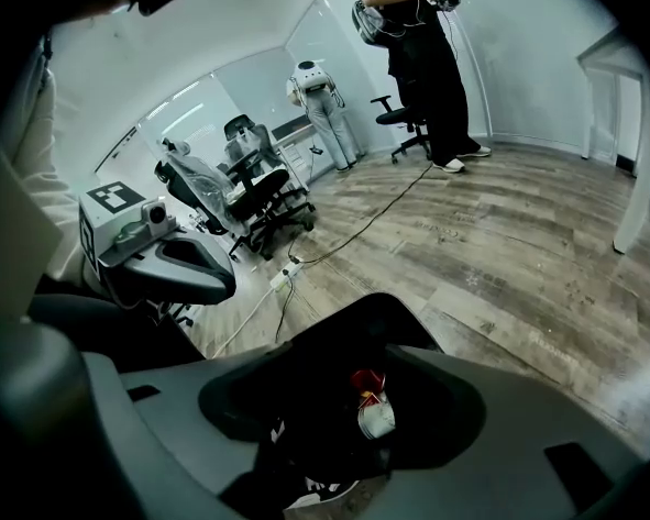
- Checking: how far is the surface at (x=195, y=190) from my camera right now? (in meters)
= 0.853
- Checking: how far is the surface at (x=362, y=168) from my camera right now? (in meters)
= 1.742
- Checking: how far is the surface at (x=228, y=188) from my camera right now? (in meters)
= 1.095
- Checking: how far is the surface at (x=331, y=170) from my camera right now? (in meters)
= 2.449
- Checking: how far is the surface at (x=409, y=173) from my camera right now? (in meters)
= 1.094
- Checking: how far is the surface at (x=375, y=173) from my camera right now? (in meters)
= 1.429
